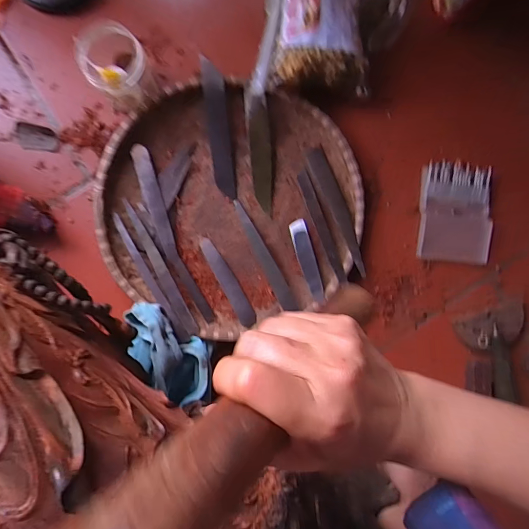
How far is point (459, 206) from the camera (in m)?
0.502
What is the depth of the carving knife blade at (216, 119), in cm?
48.8
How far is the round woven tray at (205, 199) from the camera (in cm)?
48.2
